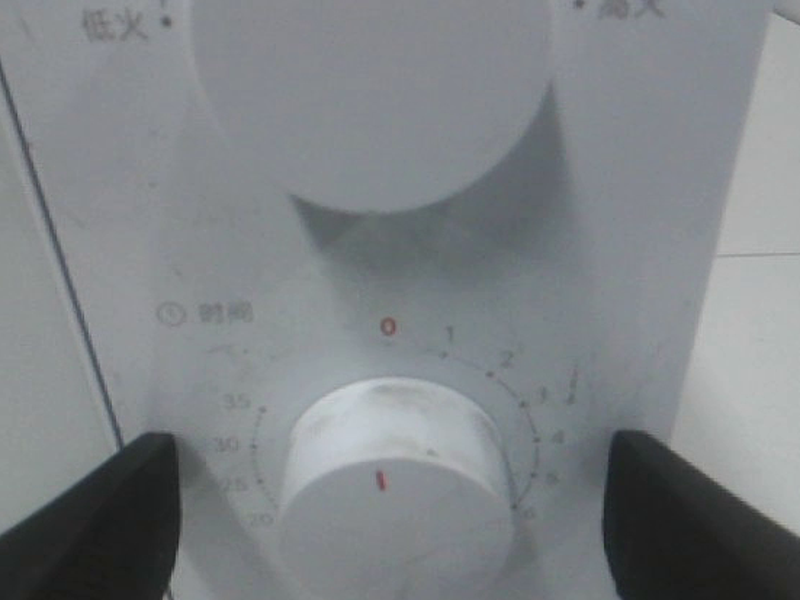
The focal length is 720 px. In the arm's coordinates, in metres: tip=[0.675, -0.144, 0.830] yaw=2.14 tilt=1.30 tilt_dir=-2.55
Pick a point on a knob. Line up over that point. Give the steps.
Knob: pixel (397, 525)
Where the gripper would land: (393, 482)
Offset right in the picture ≈ 0.001 m
Offset up in the picture ≈ -0.012 m
Picture right, in the arm's axes = (cos(yaw), sin(yaw)) = (cos(2.14), sin(2.14)) = (-0.539, 0.842)
Picture up, in the arm's axes = (-sin(yaw), cos(yaw)) = (-0.842, -0.539)
Move = offset right × picture right + offset up × picture up = 0.001 × (-0.539, 0.842) + (-0.012) × (-0.842, -0.539) = (0.010, 0.007) m
Target = tip + move = (0.675, -0.144) + (0.010, 0.007) = (0.685, -0.137) m
Distance to move = √(0.010² + 0.007²) = 0.012 m
Lined up to begin with (within 0.02 m)? 0.012 < 0.02, so yes
